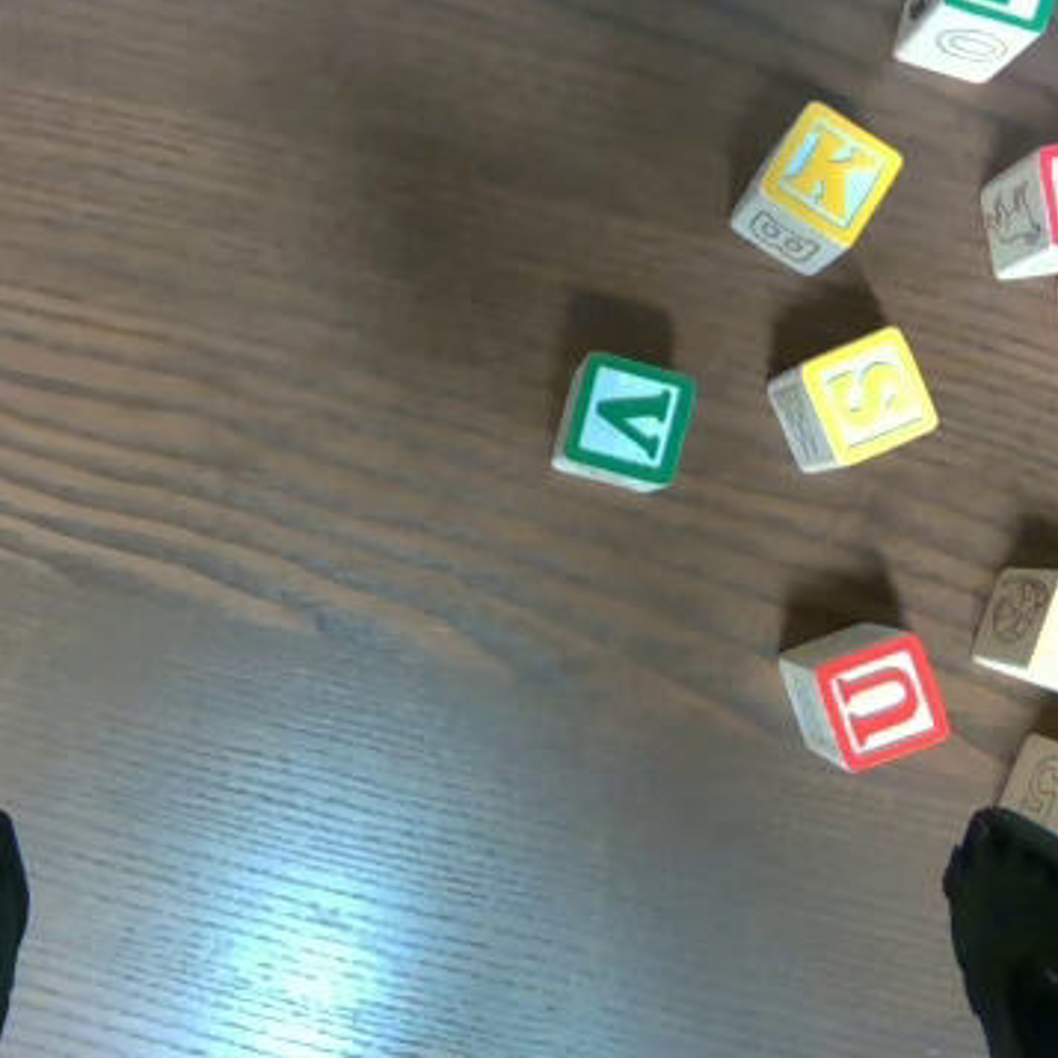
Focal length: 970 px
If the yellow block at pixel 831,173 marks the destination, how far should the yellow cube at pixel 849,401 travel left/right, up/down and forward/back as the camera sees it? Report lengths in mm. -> left by 4 / up by 62 / forward by 2
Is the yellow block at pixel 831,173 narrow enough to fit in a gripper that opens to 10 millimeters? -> No.
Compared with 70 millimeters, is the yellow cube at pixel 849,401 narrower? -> Yes.
